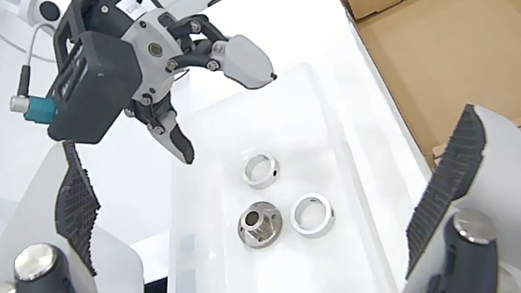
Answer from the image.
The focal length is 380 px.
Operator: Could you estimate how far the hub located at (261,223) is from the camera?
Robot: Approx. 43.3 centimetres.
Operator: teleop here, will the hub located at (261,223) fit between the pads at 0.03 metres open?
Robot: No.
